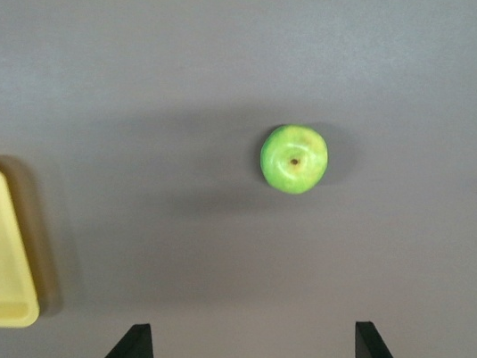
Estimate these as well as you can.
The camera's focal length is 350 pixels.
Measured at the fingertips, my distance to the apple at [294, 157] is 253mm.
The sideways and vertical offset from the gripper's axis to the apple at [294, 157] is 33mm to the right and 84mm up.
